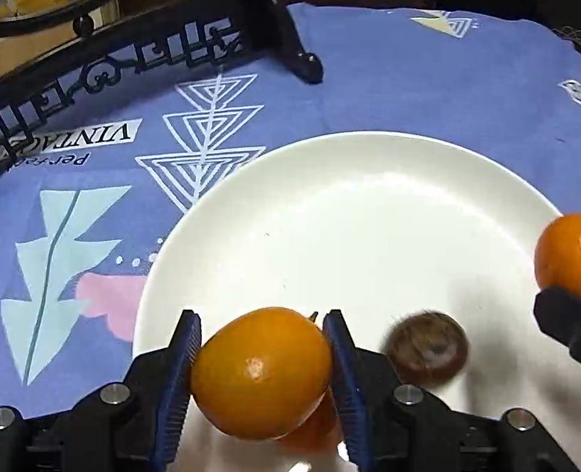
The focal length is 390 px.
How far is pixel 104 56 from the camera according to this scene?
0.953 ft

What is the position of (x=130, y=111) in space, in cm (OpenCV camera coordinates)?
(-15.7, -12.3, 34.4)

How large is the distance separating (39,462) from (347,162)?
22.9 cm

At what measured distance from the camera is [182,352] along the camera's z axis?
0.312ft

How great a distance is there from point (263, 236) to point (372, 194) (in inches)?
3.00

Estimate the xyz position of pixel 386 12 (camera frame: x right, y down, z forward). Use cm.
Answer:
(13.8, -30.4, 45.6)

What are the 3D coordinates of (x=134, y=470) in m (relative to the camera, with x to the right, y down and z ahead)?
(-0.030, 0.047, 0.061)

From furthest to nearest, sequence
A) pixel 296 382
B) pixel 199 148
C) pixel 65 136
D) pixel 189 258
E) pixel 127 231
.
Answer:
1. pixel 65 136
2. pixel 199 148
3. pixel 127 231
4. pixel 189 258
5. pixel 296 382

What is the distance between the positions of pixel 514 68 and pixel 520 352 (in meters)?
0.336

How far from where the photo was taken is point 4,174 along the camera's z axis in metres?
0.296

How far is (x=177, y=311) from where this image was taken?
18.6 centimetres

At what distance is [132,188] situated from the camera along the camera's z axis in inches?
10.82

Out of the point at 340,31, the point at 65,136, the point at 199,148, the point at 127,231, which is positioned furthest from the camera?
the point at 340,31

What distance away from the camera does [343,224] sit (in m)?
0.236

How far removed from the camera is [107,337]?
0.661 ft

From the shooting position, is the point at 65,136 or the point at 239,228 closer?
the point at 239,228

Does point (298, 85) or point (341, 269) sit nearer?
point (341, 269)

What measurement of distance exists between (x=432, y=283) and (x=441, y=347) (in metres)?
0.053

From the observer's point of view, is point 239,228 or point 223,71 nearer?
point 239,228

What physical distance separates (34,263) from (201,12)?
268mm

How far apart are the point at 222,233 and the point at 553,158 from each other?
0.278 m

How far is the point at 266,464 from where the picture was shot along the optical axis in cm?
15.2

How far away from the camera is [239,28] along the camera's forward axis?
0.355 m
